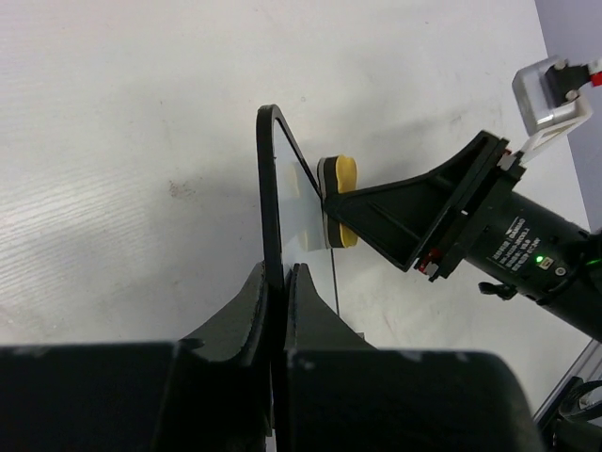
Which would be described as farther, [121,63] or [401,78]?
[401,78]

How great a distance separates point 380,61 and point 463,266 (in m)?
0.25

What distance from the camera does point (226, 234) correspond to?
293 mm

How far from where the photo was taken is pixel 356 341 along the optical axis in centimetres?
7.6

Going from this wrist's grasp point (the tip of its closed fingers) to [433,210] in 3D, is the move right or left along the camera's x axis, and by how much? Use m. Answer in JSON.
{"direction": "right", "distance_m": 0.094}

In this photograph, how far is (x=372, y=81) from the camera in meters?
0.38

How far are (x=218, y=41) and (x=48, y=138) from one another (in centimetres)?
14.8

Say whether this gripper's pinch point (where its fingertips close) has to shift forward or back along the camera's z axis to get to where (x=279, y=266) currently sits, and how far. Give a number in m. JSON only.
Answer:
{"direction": "back", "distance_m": 0.027}

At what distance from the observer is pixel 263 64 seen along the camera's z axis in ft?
1.04

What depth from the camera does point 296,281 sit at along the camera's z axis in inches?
4.74

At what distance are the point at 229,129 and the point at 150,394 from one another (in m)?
0.29

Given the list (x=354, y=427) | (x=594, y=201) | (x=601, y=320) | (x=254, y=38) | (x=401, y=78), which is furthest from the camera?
(x=594, y=201)

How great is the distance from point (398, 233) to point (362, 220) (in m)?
0.03

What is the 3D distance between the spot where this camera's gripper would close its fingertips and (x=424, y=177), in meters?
0.14

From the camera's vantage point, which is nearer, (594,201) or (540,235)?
(540,235)

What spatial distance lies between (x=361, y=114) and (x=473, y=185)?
0.18 meters

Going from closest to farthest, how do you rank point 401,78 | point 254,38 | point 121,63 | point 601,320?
point 601,320
point 121,63
point 254,38
point 401,78

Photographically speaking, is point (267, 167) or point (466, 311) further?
point (466, 311)

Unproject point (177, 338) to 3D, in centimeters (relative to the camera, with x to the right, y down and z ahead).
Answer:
(-8.9, 7.9, 27.0)

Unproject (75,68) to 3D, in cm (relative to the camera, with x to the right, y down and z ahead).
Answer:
(-15.0, -10.8, 24.5)

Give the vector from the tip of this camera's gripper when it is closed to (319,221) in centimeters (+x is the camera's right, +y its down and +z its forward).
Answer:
(1.9, -2.3, 11.3)

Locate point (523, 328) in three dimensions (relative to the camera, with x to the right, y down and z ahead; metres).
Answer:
(0.308, 0.134, 0.503)

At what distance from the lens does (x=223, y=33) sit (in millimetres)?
301

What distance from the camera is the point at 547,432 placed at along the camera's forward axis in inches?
19.76

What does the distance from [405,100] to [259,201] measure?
21.6cm

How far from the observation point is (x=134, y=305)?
0.841 ft

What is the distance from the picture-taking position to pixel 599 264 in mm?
201
